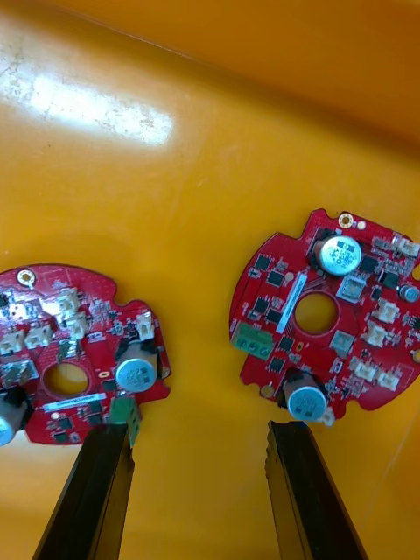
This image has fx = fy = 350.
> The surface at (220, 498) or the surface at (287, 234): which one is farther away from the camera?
Of the surface at (220, 498) and the surface at (287, 234), the more distant from the viewpoint is the surface at (220, 498).
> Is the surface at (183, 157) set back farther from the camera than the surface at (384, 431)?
nope
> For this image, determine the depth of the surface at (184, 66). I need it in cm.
The camera depth at the surface at (184, 66) is 13.6 centimetres.
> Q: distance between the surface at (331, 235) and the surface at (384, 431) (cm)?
A straight line from the surface at (331, 235) to the surface at (384, 431) would be 10.7 centimetres long.
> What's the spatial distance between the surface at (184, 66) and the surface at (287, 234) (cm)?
distance from the surface at (184, 66) to the surface at (287, 234) is roughly 8.1 centimetres
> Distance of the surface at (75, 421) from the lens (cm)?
The depth of the surface at (75, 421) is 15.7 centimetres.
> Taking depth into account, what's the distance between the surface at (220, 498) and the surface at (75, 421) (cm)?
In the real scene, the surface at (220, 498) and the surface at (75, 421) are separated by 8.5 centimetres, point to point.
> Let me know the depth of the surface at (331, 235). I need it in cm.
The camera is separated from the surface at (331, 235) by 14.6 centimetres.
